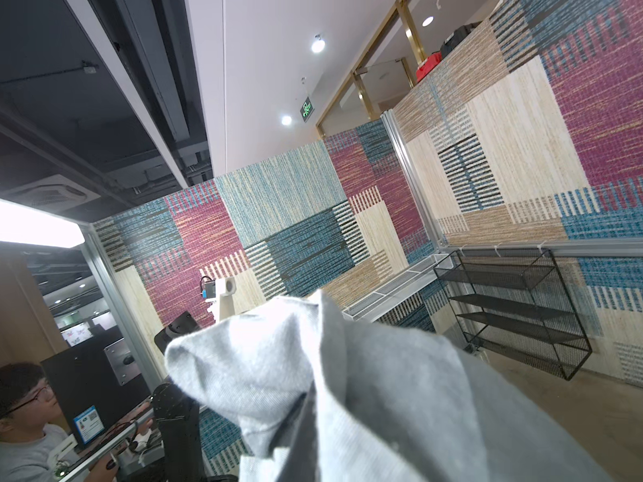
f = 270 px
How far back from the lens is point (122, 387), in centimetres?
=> Approx. 79.0cm.
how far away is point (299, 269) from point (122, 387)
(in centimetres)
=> Approx. 58.8cm.
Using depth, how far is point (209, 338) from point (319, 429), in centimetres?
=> Approx. 8.1cm.
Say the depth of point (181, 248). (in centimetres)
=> Approx. 77.8cm.
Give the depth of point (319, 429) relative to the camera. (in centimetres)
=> Approx. 7.0cm.
